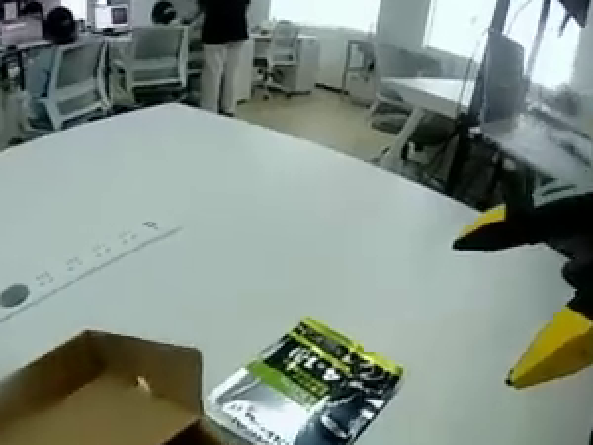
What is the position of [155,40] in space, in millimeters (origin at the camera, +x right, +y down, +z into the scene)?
(-1018, -1389, 2768)

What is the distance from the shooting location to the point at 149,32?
8.883ft

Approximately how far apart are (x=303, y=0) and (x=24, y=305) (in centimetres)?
511.5

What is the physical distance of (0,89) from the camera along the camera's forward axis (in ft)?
7.247

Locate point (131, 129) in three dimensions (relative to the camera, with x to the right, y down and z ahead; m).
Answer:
(-0.388, -0.233, 0.926)

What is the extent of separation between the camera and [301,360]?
14.63 inches

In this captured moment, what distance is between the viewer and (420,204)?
0.722 m

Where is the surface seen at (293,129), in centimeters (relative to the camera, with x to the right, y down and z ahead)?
(-2.3, -78.4, 345.0)

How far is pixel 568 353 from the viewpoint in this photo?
0.510ft

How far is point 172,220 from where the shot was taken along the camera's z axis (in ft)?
1.879

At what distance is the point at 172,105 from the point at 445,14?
152.80 inches

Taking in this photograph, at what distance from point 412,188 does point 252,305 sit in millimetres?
466

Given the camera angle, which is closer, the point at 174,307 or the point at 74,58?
the point at 174,307

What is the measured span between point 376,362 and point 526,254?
0.413 meters

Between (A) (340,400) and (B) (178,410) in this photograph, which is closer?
(B) (178,410)

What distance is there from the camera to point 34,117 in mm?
2177

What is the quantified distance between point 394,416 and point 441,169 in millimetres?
2145

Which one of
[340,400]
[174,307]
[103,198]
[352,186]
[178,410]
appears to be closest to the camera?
[178,410]

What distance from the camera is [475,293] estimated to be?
0.510 metres

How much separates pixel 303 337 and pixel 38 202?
0.497 m

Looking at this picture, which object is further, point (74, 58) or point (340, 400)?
point (74, 58)

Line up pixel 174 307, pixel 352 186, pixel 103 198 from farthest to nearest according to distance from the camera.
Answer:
1. pixel 352 186
2. pixel 103 198
3. pixel 174 307

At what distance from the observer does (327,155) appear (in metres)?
0.878
